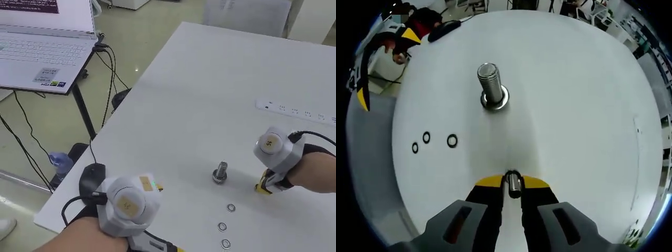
When you look at this picture and think about how far things are from the camera, which would you say is nearer, the large bolt near x=491, y=86 or point x=424, y=168?
Answer:
The large bolt near x=491, y=86.
Report the depth value at point x=417, y=161.
Answer:
13.5 centimeters.
Straight-line distance, point x=424, y=168 to the large bolt near x=491, y=86?
Answer:
15.9 centimeters.
How far off is point x=478, y=134 from point x=523, y=46?
Answer:
18.3 centimeters.
